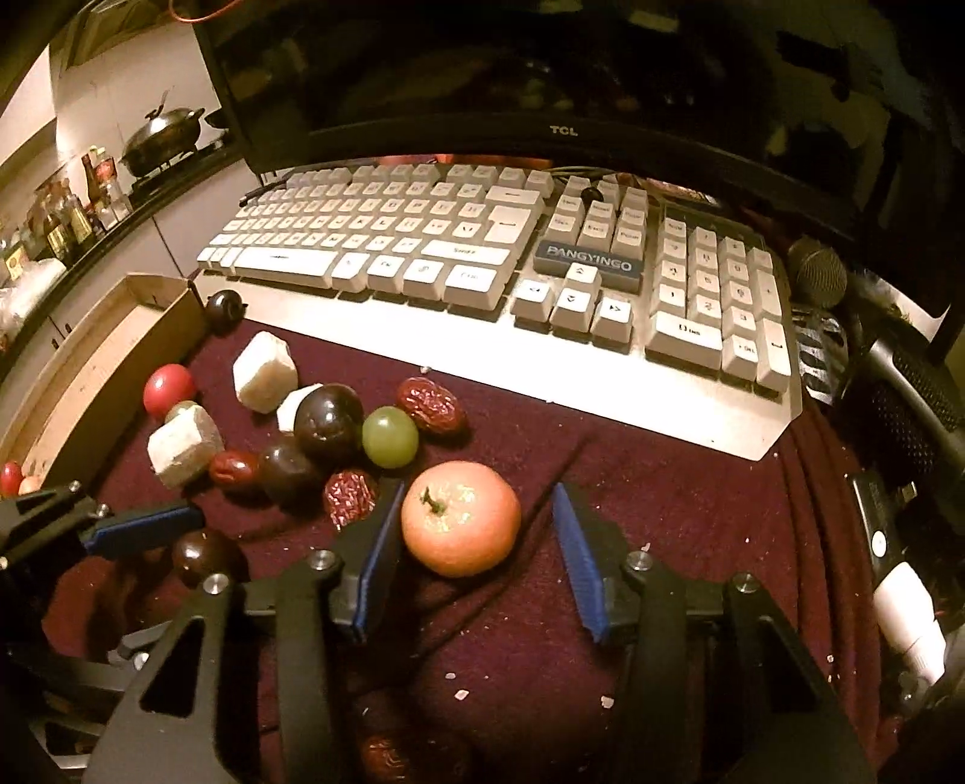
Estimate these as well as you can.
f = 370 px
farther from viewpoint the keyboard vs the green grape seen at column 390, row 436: keyboard
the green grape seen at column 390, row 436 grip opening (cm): 1.9
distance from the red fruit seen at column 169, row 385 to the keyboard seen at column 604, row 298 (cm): 21.8
